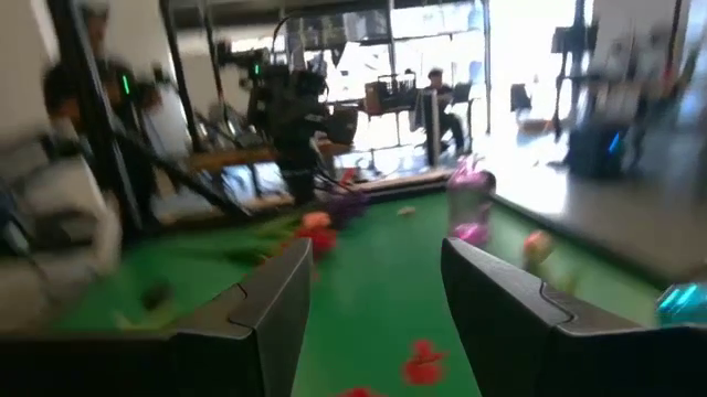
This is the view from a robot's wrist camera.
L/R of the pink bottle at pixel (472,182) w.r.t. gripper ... Right
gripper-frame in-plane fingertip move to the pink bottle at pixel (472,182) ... 16.4 cm to the right, 11.1 cm down
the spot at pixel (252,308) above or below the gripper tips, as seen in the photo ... Below
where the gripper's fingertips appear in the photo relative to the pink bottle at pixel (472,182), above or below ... Below
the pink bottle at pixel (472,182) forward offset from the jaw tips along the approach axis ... 40.2 cm
